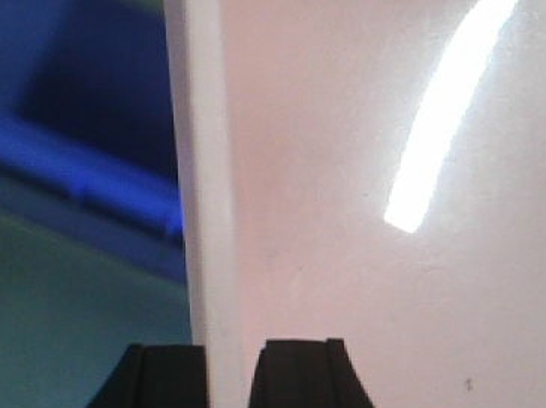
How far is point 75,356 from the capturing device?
106.4 centimetres

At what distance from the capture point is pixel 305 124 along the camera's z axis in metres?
0.196

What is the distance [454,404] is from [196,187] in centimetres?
12.0

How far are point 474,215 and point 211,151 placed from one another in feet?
0.366

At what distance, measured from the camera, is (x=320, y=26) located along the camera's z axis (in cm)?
19.8

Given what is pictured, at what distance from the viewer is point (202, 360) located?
0.099 meters

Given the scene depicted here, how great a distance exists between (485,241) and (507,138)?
2.9cm

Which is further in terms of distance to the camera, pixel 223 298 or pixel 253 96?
pixel 253 96

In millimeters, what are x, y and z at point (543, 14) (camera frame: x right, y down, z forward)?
(75, -53, 212)

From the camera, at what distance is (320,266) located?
19.6 cm

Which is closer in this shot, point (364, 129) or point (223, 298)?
point (223, 298)

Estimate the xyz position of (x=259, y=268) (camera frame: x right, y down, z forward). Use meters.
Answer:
(-0.003, 0.017, 0.192)

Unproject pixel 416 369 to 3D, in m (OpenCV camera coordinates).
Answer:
(0.038, 0.044, 0.201)

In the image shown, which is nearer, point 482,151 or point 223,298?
point 223,298

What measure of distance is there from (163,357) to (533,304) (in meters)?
0.136

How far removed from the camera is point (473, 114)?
20.6 cm

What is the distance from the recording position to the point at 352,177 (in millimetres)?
199

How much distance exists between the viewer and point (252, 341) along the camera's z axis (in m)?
0.189

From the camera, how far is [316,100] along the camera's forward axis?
197 mm

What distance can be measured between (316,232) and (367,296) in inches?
0.87

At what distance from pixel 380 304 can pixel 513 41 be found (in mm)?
81
